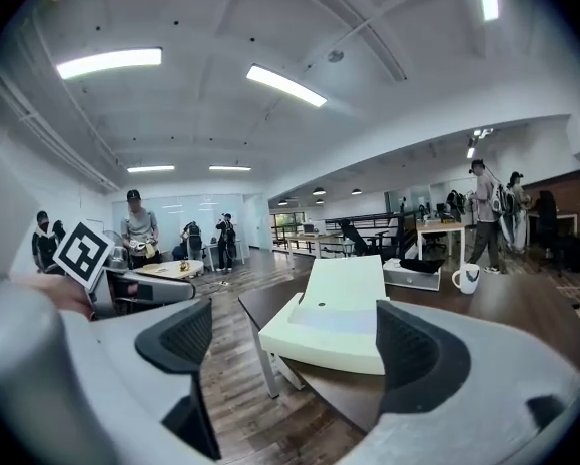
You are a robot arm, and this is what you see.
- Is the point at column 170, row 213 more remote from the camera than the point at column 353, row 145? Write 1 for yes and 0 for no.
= 1
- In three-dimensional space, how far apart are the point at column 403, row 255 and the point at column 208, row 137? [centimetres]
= 551
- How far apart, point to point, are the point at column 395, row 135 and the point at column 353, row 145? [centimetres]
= 89
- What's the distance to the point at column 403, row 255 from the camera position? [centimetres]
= 243
